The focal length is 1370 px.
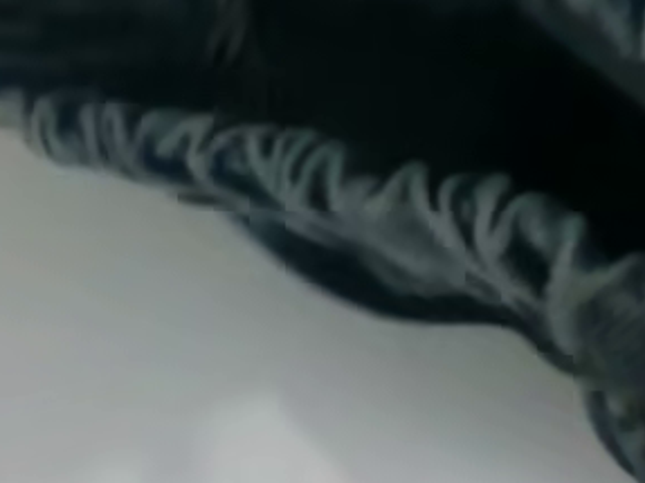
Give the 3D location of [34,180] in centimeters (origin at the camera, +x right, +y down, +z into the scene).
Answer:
(-4.3, -0.9, 20.4)

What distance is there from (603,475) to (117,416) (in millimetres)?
89

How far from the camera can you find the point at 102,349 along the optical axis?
0.21 meters

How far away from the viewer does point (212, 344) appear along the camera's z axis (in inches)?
8.57

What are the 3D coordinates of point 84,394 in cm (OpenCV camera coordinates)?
(-3.6, 2.3, 21.1)

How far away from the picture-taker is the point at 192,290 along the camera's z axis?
0.21m

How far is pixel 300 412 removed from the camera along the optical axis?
0.23m

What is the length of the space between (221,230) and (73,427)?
0.04 metres

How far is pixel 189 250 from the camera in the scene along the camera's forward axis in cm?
21.4

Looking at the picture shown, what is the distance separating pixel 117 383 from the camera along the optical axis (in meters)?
0.21

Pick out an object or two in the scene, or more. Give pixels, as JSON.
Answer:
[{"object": "waistband", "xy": [468, 241]}]

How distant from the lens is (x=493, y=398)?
238 millimetres

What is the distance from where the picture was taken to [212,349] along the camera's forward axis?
0.715 feet
